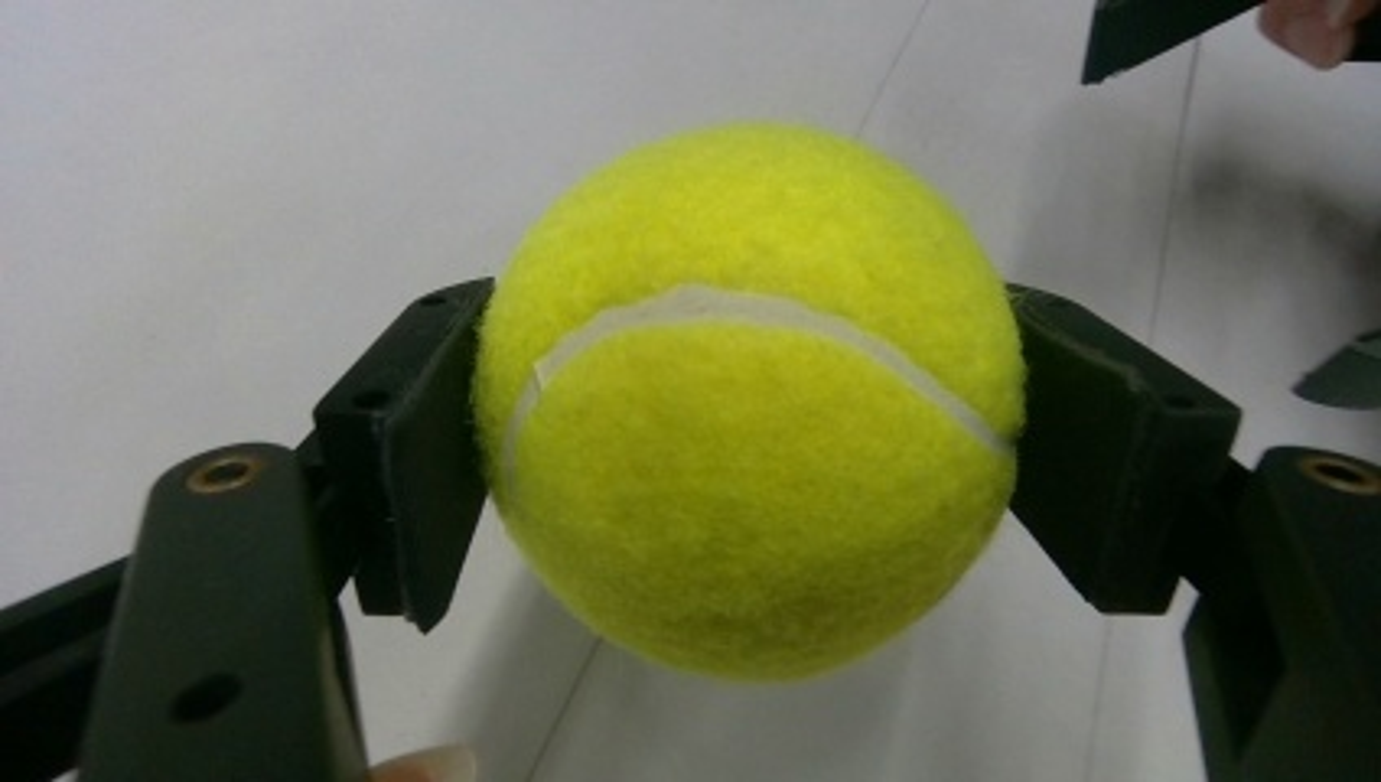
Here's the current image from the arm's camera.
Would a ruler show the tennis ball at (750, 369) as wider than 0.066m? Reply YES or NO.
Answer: NO
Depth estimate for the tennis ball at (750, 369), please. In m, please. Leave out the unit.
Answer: 0.055
